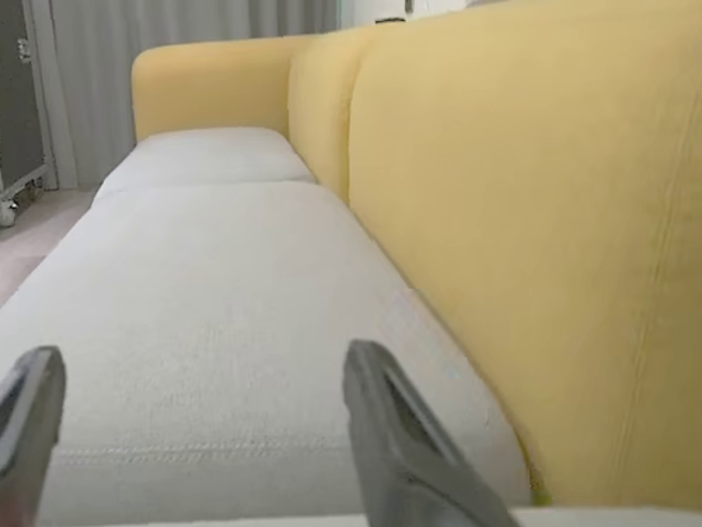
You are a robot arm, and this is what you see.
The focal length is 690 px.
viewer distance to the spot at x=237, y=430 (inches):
21.8
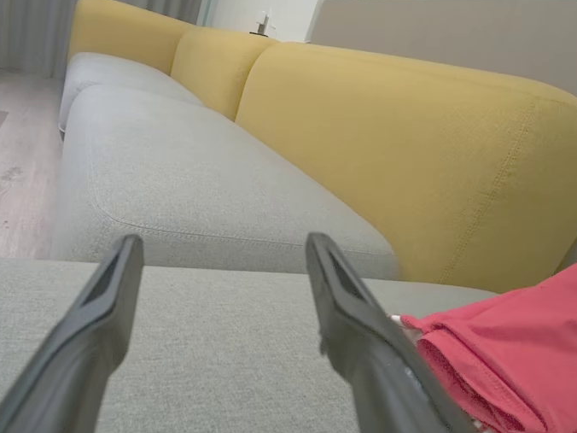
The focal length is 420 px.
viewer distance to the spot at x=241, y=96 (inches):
65.6
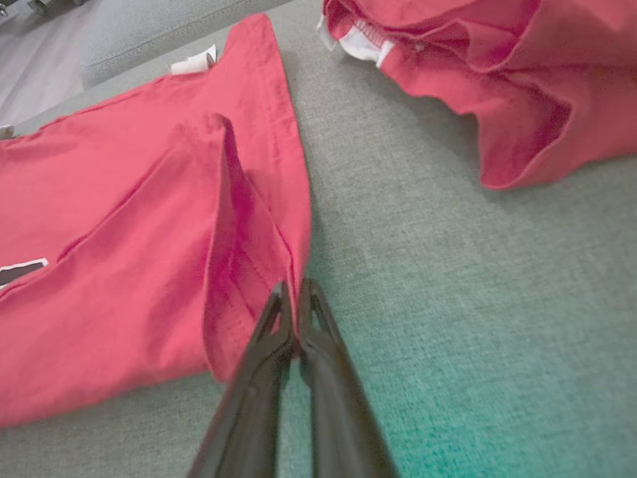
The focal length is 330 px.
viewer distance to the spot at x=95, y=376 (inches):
4.6
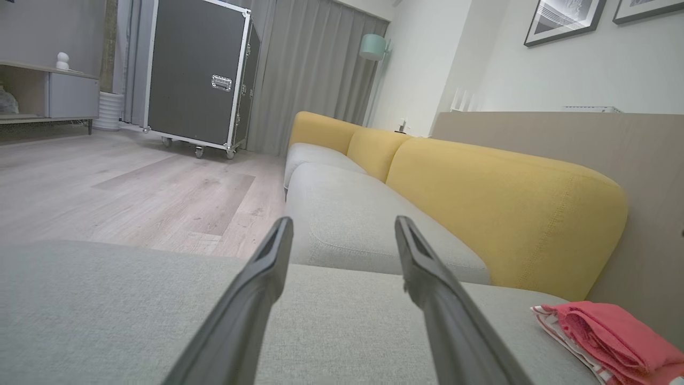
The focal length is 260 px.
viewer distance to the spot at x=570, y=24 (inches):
48.0
